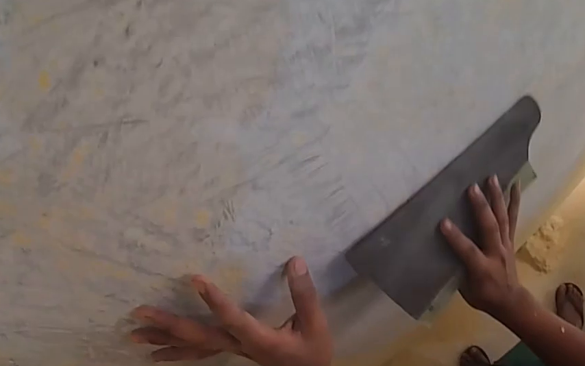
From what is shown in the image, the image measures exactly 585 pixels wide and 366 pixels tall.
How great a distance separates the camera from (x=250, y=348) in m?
0.30

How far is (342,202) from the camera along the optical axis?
0.980 feet

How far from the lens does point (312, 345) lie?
32.4 cm

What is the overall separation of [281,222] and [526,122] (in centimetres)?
26.3

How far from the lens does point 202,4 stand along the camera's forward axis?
139 mm

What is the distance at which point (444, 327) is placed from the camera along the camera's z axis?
125.2 centimetres

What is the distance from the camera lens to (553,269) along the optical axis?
1261mm

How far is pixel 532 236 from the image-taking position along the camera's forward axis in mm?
1321

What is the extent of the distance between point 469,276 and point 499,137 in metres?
0.15

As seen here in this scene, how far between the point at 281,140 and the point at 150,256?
0.10 metres

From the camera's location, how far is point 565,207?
131.2cm

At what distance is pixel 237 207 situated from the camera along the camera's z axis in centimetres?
23.9

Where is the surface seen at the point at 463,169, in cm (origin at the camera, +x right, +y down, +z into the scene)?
(15.4, -1.0, 35.9)

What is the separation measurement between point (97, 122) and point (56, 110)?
0.02 m

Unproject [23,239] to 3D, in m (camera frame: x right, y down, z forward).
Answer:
(-0.126, 0.029, 0.167)

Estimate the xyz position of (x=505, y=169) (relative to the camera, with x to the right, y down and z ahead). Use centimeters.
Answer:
(23.0, -1.1, 41.6)
